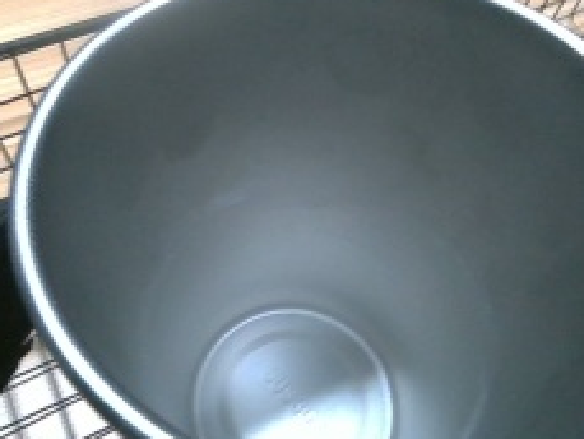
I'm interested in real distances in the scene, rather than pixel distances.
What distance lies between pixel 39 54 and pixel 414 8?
20.5 cm

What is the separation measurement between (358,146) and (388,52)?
0.074 feet

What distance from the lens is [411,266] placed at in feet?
0.403

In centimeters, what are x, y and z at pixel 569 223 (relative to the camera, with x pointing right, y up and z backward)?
(4.0, 0.0, -8.3)

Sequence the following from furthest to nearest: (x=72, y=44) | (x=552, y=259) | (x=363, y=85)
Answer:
1. (x=72, y=44)
2. (x=363, y=85)
3. (x=552, y=259)

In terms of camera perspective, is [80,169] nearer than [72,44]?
Yes

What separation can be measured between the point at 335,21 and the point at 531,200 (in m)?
0.046

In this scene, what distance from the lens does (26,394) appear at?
15.7cm

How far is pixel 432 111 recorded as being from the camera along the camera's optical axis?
10.5cm

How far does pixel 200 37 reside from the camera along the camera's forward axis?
95mm

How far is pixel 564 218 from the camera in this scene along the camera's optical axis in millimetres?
84

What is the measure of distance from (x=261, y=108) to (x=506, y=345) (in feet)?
0.207

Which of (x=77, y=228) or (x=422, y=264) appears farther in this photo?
(x=422, y=264)

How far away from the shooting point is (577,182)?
0.086 m

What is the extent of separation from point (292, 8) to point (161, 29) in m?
0.024

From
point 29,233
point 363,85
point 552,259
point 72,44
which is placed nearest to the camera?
point 29,233

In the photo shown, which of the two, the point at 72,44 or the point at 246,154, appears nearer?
the point at 246,154

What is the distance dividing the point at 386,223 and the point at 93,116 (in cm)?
6.9

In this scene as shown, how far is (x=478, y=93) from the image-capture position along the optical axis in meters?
0.098

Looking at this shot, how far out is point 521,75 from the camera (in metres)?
0.091

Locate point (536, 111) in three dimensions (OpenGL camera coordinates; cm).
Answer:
(3.9, 1.7, -9.1)

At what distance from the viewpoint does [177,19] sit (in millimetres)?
91

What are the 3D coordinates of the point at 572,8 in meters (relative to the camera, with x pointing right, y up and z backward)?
(0.143, 0.108, -0.291)
